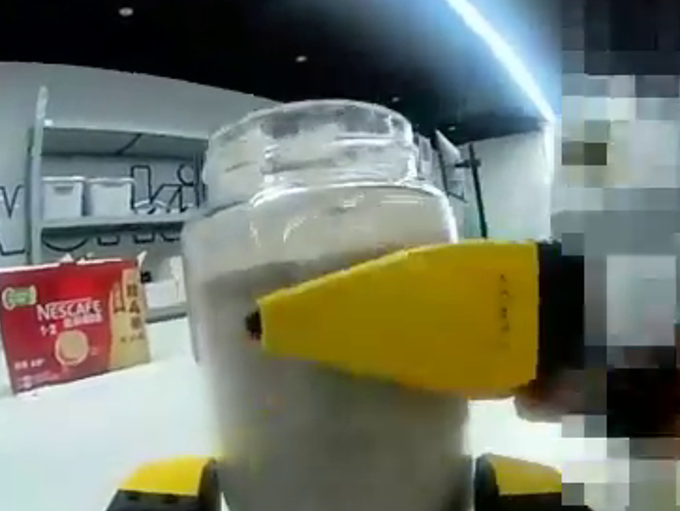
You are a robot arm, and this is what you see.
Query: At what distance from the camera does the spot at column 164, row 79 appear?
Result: ~2.92 m
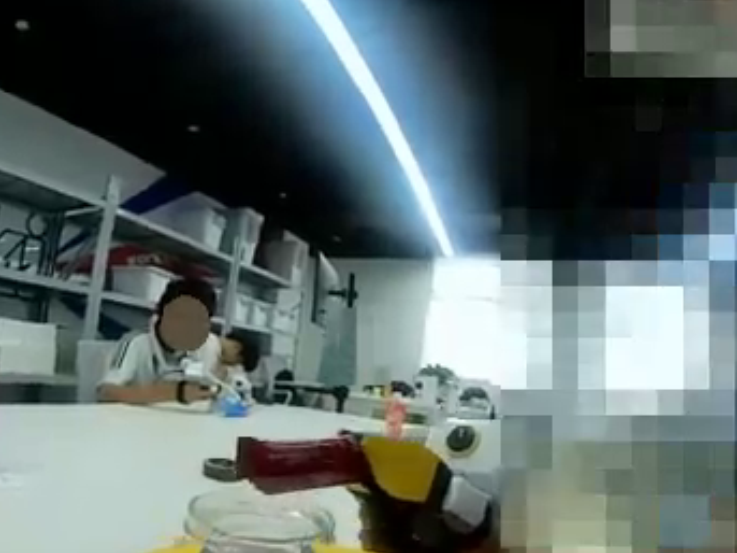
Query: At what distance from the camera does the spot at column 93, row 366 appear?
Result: ~1.89 m
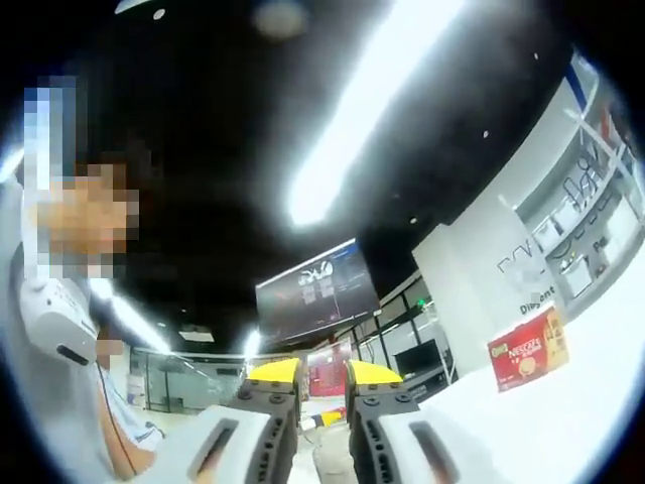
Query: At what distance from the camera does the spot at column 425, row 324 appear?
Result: ~3.51 m
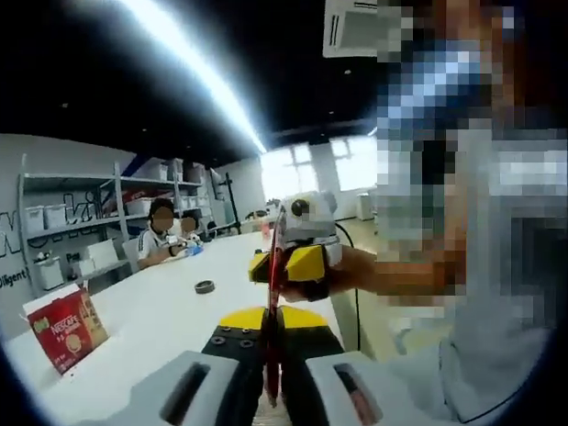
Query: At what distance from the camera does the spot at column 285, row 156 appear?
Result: ~4.97 m
